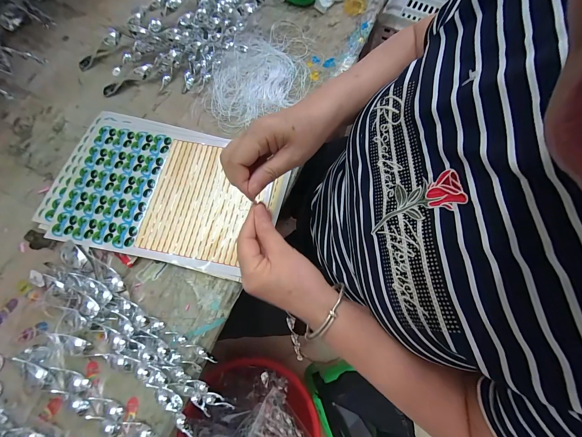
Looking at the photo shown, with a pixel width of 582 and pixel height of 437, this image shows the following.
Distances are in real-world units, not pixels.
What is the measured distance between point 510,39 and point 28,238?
64.3cm

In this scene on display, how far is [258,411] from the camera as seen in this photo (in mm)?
623

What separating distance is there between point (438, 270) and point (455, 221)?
0.037 metres

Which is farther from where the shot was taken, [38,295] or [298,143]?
[38,295]

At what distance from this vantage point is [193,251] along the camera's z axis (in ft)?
1.256

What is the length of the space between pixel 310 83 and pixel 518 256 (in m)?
0.438

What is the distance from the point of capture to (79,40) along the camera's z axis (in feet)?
1.697

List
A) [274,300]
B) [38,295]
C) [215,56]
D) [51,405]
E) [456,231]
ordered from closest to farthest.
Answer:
1. [456,231]
2. [274,300]
3. [51,405]
4. [38,295]
5. [215,56]

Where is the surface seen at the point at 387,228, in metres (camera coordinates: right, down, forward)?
(0.084, 0.009, 0.222)

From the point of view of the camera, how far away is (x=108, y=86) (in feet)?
1.608

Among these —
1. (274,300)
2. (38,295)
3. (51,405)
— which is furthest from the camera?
(38,295)

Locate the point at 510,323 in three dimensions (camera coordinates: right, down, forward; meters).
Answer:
(0.129, 0.062, 0.149)

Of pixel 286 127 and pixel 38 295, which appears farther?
pixel 38 295

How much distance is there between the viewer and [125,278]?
1.270 ft

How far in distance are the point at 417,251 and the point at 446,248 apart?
0.80 inches

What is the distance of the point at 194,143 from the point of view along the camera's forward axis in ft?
1.435

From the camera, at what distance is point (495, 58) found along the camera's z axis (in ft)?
0.581

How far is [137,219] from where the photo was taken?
1.303 ft

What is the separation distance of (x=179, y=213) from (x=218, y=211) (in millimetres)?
66

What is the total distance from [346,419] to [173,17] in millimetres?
1040

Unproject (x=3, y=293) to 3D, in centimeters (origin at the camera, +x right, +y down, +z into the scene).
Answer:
(-44.1, 11.5, 38.8)

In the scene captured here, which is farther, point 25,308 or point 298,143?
point 25,308

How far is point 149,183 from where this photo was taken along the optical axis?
413mm
